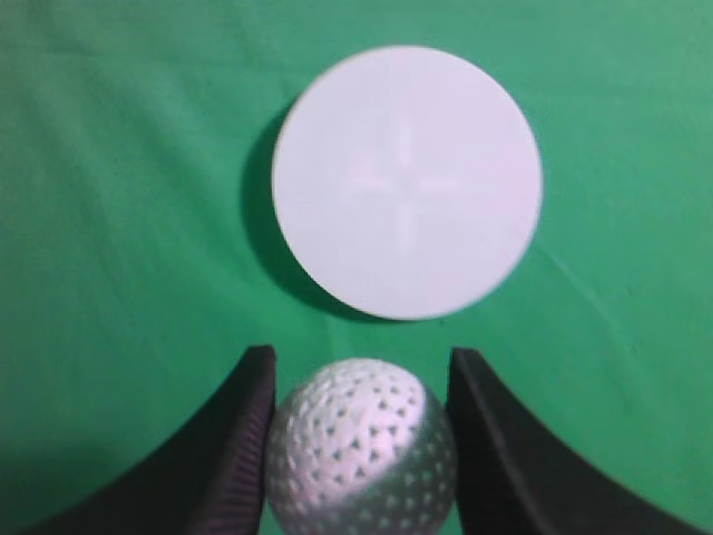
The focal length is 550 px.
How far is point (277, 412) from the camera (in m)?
0.105
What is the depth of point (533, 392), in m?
0.243
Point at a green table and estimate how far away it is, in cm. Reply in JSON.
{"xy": [100, 223], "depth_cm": 28.5}
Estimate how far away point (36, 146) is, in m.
0.294
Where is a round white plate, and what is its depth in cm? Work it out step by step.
Position in the image: (408, 181)
Opposite edges: (407, 46), (407, 319)
Span in pixels = 319 - 46 = 273 px
Physical span: about 12.3 cm
Depth = focal length * physical span / span in pixels = 550 * 12.3 / 273 = 24.8 cm
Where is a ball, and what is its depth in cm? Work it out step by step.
Position in the image: (359, 446)
Opposite edges: (269, 446), (453, 446)
Span in pixels = 453 - 269 = 184 px
Physical span: about 3.4 cm
Depth = focal length * physical span / span in pixels = 550 * 3.4 / 184 = 10.2 cm
